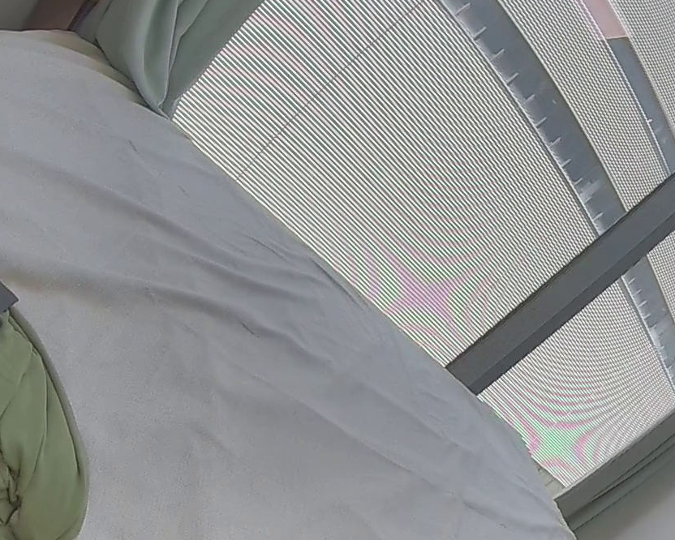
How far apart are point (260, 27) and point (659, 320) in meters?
1.749

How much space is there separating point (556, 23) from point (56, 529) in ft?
4.929

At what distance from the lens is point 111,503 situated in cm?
24.6

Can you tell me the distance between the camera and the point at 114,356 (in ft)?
1.160

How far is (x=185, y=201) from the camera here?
72.8 cm

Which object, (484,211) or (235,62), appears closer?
(235,62)

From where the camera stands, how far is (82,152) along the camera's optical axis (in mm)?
563

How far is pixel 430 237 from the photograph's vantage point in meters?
1.338

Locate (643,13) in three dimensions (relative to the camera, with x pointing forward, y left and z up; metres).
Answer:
(1.084, -0.942, 0.906)

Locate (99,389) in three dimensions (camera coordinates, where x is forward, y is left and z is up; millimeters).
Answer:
(313, 195, -88)

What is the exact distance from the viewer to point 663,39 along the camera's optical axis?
1.115 metres

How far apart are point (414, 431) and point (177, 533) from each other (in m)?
0.558

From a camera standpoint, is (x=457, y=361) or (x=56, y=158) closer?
(x=56, y=158)

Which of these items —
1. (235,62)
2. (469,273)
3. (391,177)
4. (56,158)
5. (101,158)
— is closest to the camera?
(56,158)

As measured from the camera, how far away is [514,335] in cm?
141.3

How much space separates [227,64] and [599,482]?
2.169 m

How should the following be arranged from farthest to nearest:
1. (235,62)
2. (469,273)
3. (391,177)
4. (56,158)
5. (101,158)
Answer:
(469,273) > (391,177) > (235,62) > (101,158) > (56,158)

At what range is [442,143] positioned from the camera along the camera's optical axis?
1.220 meters

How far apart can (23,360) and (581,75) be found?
1.488 metres

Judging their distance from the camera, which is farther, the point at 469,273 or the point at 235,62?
the point at 469,273

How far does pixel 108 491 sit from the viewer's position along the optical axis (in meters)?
0.251

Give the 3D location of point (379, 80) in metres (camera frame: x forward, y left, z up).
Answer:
(1.133, -0.101, 0.521)

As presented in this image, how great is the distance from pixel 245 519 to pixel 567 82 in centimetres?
141.5
